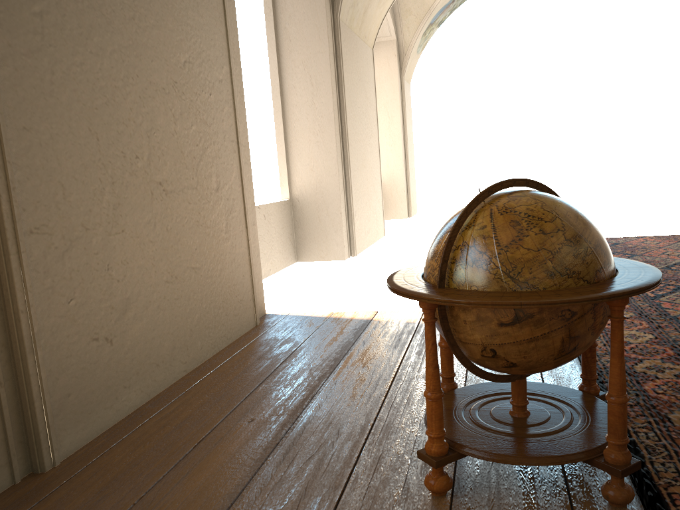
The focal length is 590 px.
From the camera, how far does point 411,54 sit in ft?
57.7

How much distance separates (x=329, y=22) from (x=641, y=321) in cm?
718

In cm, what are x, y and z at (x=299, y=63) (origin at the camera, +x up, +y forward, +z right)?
(347, 1004, -69)

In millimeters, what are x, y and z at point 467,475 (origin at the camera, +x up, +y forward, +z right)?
(-1040, 2929, 633)

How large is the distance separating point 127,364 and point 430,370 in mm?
2353

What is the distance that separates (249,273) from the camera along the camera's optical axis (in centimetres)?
614

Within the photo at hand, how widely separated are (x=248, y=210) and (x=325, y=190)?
404 centimetres

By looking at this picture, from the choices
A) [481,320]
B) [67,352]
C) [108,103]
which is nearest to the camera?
[481,320]

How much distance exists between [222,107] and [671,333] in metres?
4.46

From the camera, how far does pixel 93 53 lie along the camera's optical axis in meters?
3.84

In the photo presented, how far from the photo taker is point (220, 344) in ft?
17.8

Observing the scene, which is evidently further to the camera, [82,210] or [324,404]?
[324,404]

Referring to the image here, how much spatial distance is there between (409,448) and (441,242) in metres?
1.22

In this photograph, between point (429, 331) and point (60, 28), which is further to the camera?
point (60, 28)

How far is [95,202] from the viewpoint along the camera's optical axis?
3810mm

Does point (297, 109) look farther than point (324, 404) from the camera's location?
Yes

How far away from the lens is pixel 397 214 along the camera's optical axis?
18.0 metres

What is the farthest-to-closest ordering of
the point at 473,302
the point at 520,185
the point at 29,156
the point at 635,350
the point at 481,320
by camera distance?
the point at 635,350, the point at 29,156, the point at 520,185, the point at 481,320, the point at 473,302

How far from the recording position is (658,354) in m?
4.38

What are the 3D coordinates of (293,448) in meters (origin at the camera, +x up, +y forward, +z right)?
(-1.04, 3.37, -0.26)

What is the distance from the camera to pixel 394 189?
17.9 meters

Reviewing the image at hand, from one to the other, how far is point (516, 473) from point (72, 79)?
11.2ft

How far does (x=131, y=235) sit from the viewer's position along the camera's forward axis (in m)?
4.18
